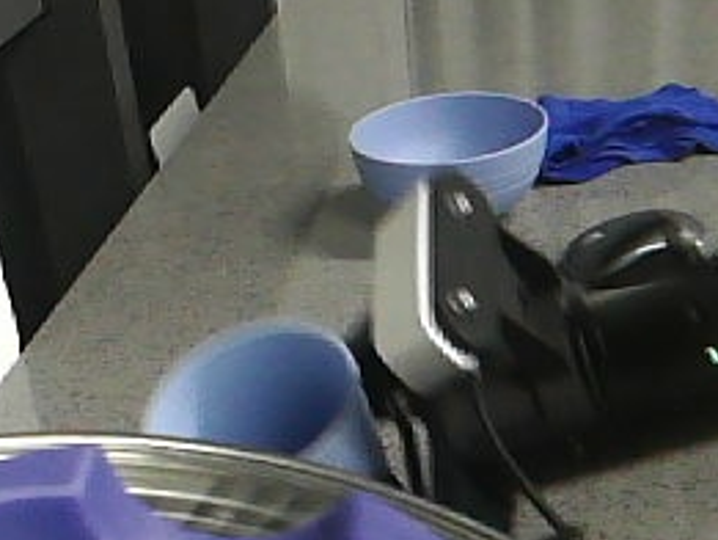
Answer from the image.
> What distance is the light blue cup near [254, 395] from the camera at?
I'd estimate 53.7 centimeters.
> Looking at this photo, what's the depth of the blue cloth near [650, 130]?
Roughly 109.5 centimeters.
> i need the depth for point [521, 106]
The camera is 102.9 centimeters from point [521, 106].
> Now find how far the blue cloth near [650, 130] is from point [248, 219].
32.0 centimeters or so.
> the depth at point [119, 511]?
About 9.5 centimeters.
> depth from camera for point [458, 196]
About 45.5 centimeters.
> What is the distance between the camera and point [323, 208]?
Around 108.2 centimeters.
